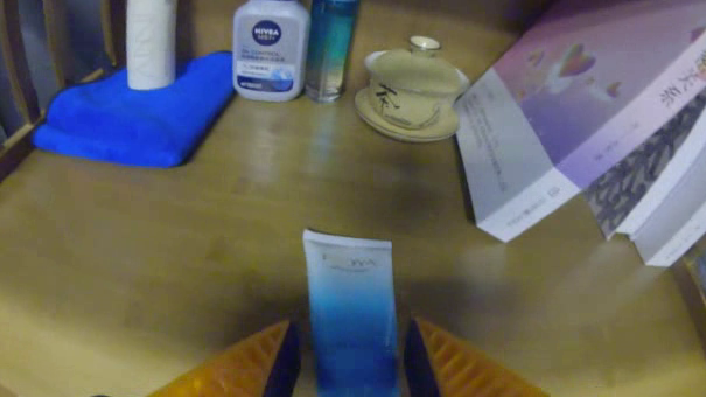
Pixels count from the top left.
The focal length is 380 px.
Q: Work out how far the spot at pixel <420, 230> is from the camera's viewpoint. [inches]
A: 8.8 in from the camera.
Q: Work out how far the slim white pump bottle @ <153, 4> is from the camera's viewpoint. [inches]
A: 9.0 in from the camera.
Q: Work out how far the spot at pixel <317, 269> is from the camera's viewpoint. [inches]
A: 7.3 in from the camera.
Q: Work out how far the saucer @ <406, 131> is from the camera's viewpoint. [inches]
A: 11.0 in from the camera.
Q: Work out how far the folded blue cloth @ <135, 116> is from the camera's viewpoint. [inches]
A: 9.1 in from the camera.
Q: Work out how far the spot at pixel <277, 140> is from the camera's viewpoint. [inches]
A: 10.6 in from the camera.
Q: Straight-line distance, the spot at pixel <421, 342> to the saucer @ <406, 131> (inches)?
A: Around 7.7 in, point to point.
Q: Tell me the distance from the viewpoint to the spot at pixel <233, 281>. [inches]
A: Around 7.0 in.
